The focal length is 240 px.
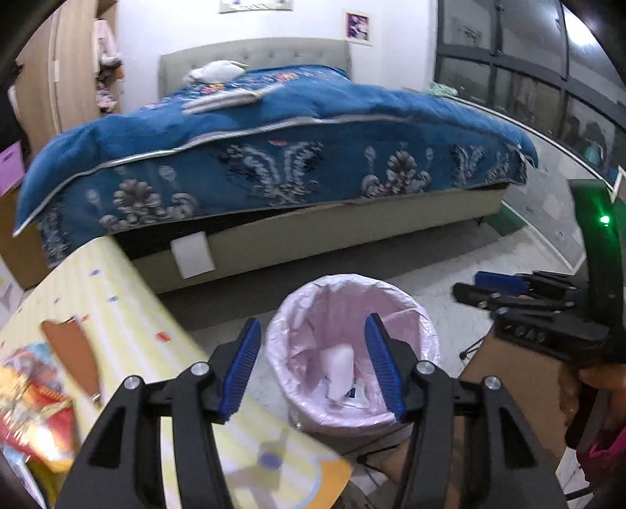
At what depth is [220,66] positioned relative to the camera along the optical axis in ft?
4.163

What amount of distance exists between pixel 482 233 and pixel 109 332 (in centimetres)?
141.9

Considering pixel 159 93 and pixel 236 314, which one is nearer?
pixel 236 314

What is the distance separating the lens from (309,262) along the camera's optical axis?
0.853m

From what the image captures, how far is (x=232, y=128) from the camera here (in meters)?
0.349

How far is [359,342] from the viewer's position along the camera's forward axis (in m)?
0.515

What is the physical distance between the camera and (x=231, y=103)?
333 mm

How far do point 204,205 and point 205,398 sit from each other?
444 millimetres

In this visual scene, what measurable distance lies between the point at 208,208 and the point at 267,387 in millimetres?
441

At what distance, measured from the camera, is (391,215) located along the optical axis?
0.690 m

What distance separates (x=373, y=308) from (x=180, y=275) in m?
0.453

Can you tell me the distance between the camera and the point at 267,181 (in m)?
0.445

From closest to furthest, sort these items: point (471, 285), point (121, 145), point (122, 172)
point (471, 285), point (121, 145), point (122, 172)

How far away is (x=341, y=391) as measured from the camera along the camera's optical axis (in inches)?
18.24

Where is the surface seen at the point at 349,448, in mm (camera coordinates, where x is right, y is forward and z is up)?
(85, 427, -419)

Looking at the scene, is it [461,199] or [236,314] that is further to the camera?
[461,199]

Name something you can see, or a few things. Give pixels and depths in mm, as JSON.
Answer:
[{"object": "yellow striped cloth", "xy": [117, 313], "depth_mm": 195}, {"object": "pink bag", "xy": [395, 304], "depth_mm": 418}, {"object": "blue quilt", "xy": [274, 149], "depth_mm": 407}]

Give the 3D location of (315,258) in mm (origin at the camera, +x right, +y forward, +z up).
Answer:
(11, 869, 23)
